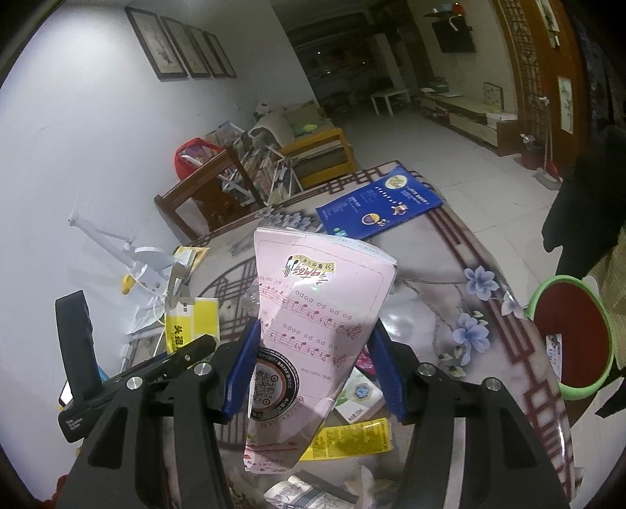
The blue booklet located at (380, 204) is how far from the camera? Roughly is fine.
about 515 millimeters

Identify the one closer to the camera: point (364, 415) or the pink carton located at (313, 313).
the pink carton located at (313, 313)

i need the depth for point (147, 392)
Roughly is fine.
about 60 millimeters

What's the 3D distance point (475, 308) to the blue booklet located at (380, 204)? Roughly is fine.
about 316 millimeters

